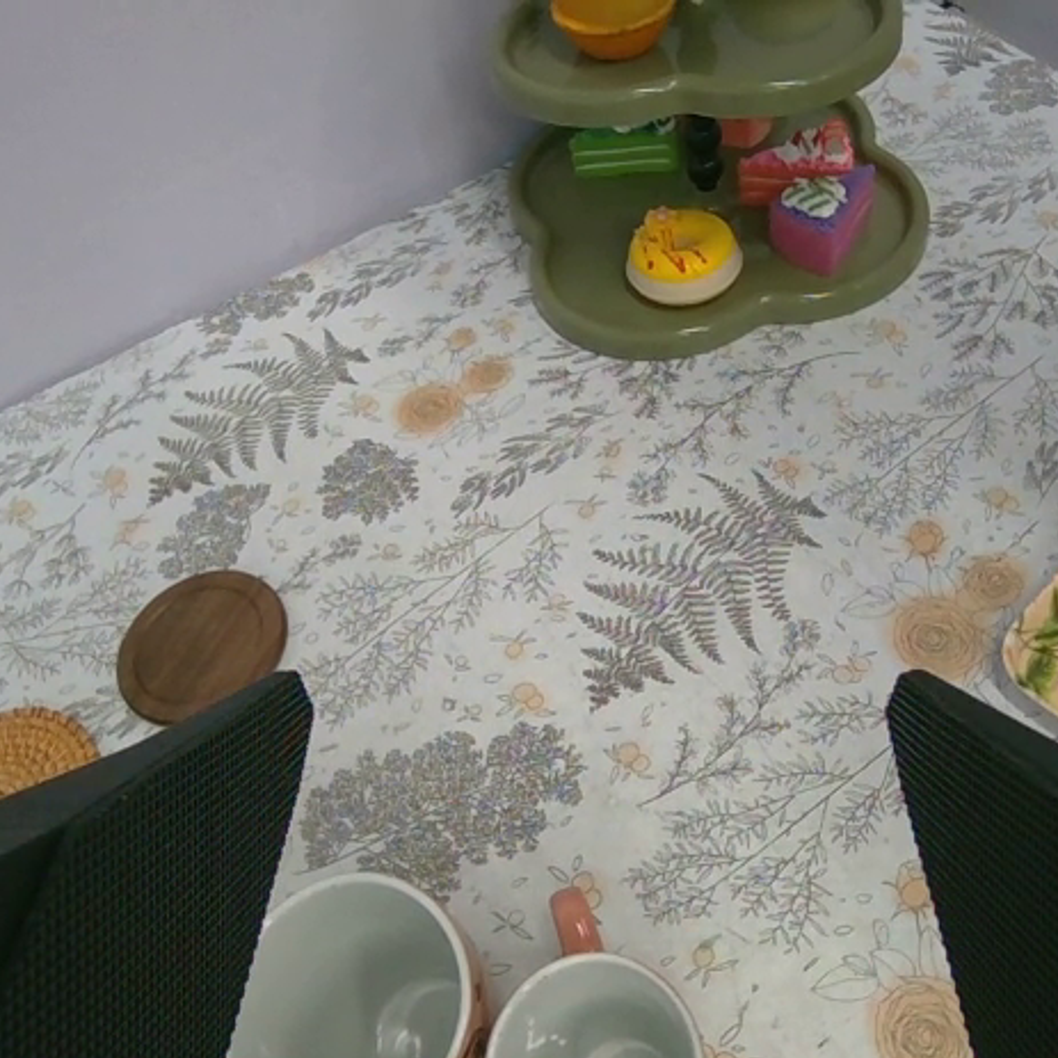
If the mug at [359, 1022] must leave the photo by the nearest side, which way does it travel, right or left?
left

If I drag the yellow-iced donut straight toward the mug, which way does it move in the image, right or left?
left

